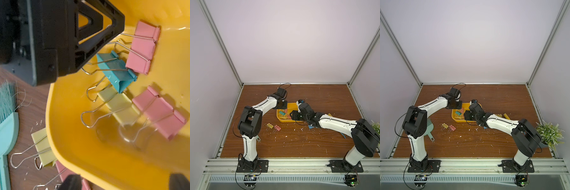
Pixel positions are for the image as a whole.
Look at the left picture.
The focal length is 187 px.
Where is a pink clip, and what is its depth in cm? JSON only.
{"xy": [143, 47], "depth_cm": 21.4}
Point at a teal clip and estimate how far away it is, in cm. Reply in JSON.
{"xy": [117, 71], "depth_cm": 22.2}
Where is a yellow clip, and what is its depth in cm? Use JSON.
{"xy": [118, 103], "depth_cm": 21.3}
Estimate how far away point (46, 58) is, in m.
0.10
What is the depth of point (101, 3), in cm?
15.1
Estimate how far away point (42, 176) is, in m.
0.28
